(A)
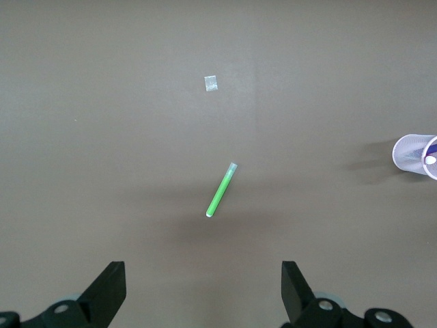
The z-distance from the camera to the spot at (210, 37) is 54.1 centimeters.
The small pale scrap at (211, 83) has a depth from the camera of 55.5 centimeters.
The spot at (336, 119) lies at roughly 56.4 centimeters from the camera.
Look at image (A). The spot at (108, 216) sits 59.9 centimeters from the camera.
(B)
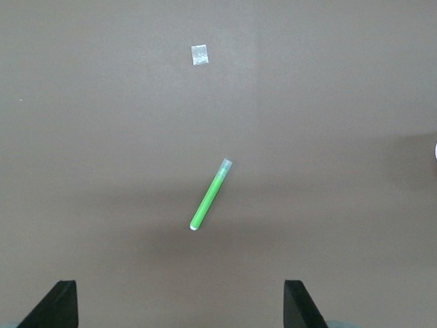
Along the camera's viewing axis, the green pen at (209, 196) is 58.3 centimeters out.
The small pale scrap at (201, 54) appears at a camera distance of 55.6 centimeters.
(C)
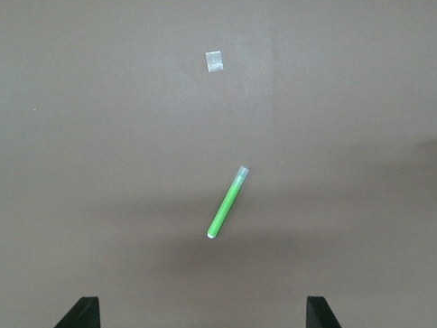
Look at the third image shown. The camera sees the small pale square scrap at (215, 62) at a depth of 55.8 centimeters.
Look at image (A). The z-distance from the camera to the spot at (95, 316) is 11.7 centimeters.
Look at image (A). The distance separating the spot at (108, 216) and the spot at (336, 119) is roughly 54.9 centimeters.
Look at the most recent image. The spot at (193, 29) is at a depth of 55.3 centimeters.
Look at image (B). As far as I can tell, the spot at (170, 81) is 56.1 centimeters from the camera.
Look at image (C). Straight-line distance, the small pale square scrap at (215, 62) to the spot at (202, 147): 13.6 centimeters.
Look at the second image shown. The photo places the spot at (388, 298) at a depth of 63.2 centimeters.
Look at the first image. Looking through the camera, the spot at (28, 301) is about 63.1 centimeters away.
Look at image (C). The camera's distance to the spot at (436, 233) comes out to 58.3 centimeters.
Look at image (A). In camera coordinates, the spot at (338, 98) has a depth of 55.7 centimeters.
